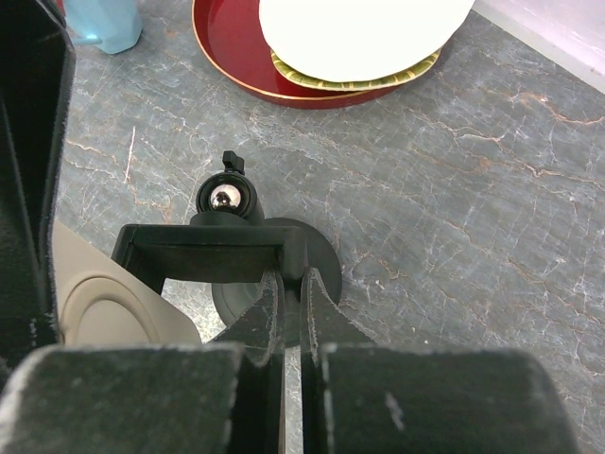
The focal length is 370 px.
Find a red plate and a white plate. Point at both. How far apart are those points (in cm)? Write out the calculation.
Red plate: pixel (228, 30), depth ≈ 43.2 cm
White plate: pixel (333, 40), depth ≈ 36.4 cm
Offset in the image plane ≈ 12.6 cm
Depth offset = 43.2 − 36.4 = 6.8 cm
Total distance = √(offset in the image plane² + depth offset²) = √(12.6² + 6.8²) = 14.3 cm
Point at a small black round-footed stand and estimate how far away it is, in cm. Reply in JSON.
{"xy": [228, 199], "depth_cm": 16.7}
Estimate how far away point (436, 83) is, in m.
0.377
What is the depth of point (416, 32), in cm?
33.0
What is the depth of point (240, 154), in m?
0.375
